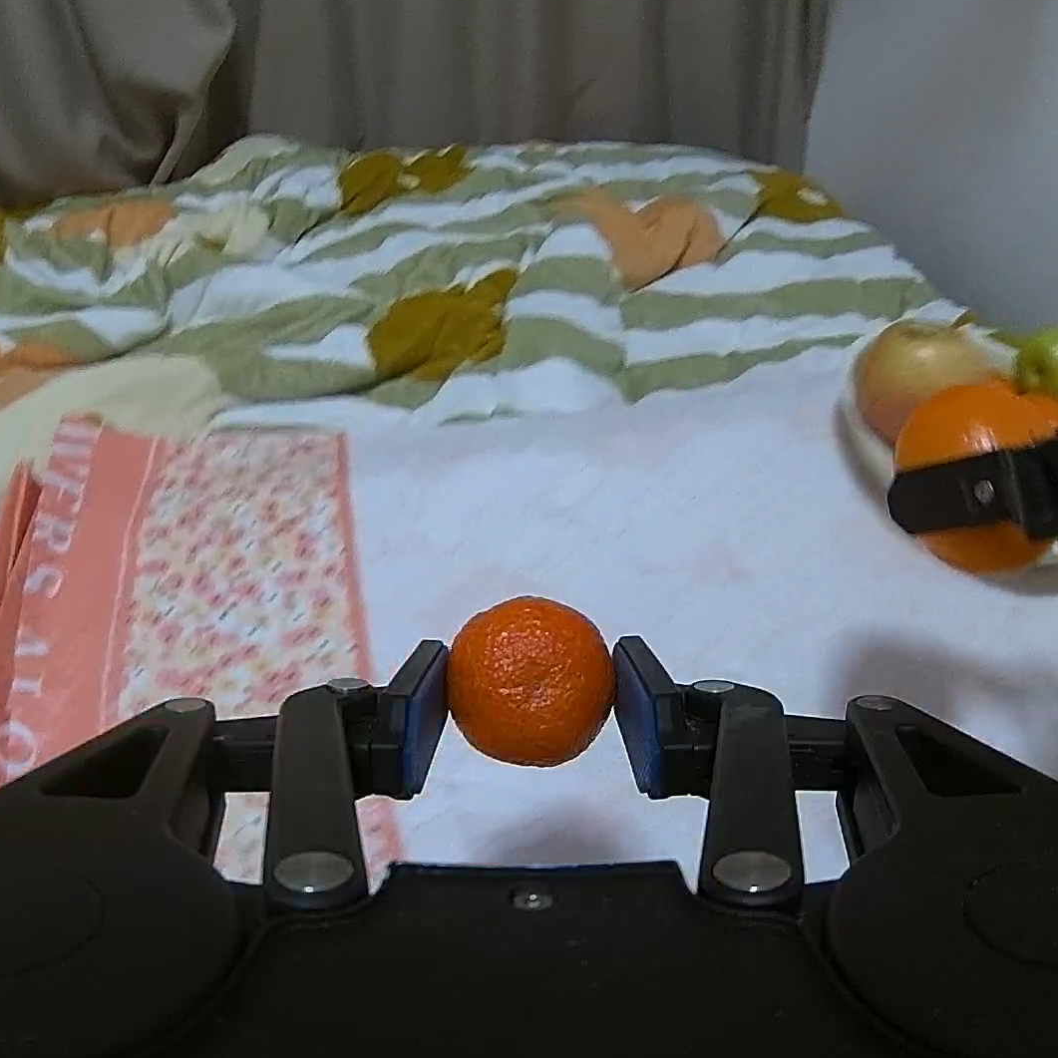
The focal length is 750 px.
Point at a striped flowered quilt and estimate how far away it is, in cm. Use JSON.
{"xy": [291, 281], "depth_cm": 81.0}
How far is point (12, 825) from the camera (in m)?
0.058
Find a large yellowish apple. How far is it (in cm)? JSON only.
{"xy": [917, 358], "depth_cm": 31.8}
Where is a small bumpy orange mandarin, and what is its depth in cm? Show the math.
Position in the image: (529, 677)
Edges: (529, 596), (529, 765)
Size in the image = 765 − 596 = 169 px
Physical size ≈ 3.3 cm
Distance = focal length × physical size ÷ size in the image = 750 × 3.3 ÷ 169 = 14.6 cm
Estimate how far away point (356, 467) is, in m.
0.379
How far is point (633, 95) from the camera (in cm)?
134.8
